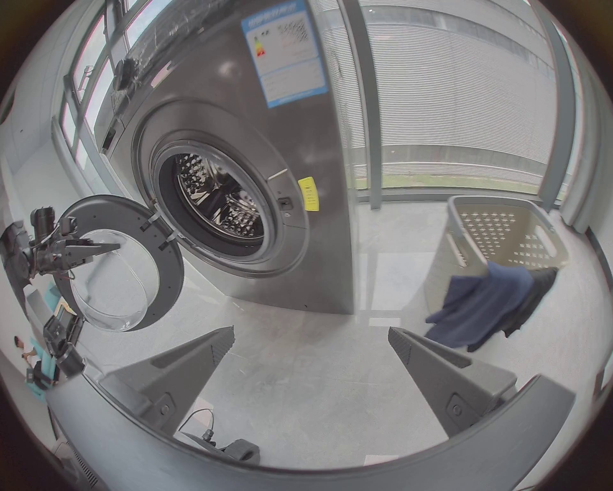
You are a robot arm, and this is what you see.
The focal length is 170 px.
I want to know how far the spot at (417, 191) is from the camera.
approx. 0.873 m

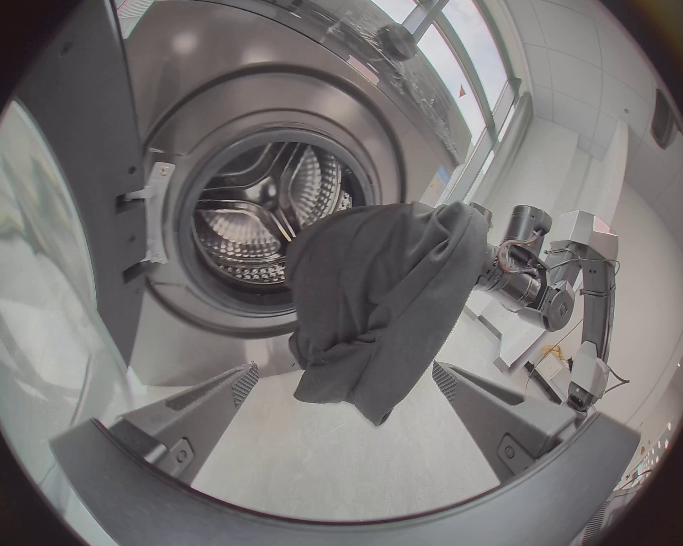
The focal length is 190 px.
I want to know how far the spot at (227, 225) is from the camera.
approx. 0.457 m

